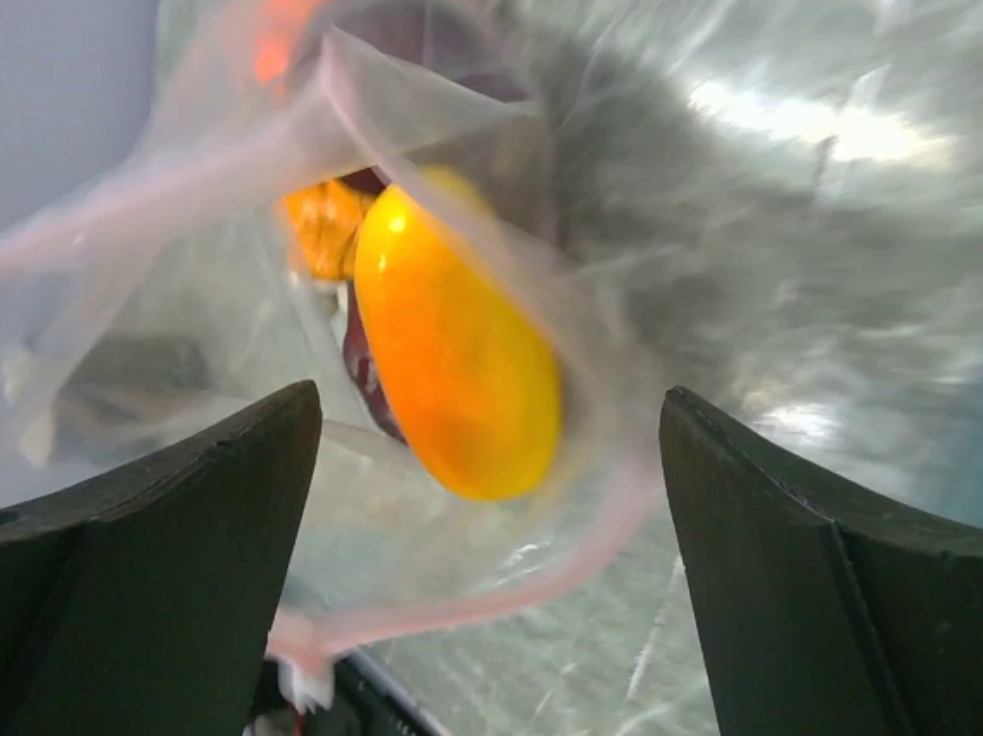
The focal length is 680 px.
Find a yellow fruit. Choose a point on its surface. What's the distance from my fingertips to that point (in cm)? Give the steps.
Where the fingertips would meet: at (484, 402), depth ~ 14.9 cm
Yellow fruit: at (470, 377), depth ~ 22.8 cm
Ahead = object depth - fingertip depth = 22.8 - 14.9 = 7.9 cm
Right of the fingertips ~ -0.8 cm
Down from the fingertips ~ 0.2 cm
Straight-line distance = sqrt(ahead**2 + right**2 + down**2) = sqrt(7.9**2 + (-0.8)**2 + 0.2**2) = 7.9 cm
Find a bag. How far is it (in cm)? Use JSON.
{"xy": [332, 196], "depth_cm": 29.4}
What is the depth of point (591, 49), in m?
0.290
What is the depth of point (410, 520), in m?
0.397
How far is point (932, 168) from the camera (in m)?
0.218
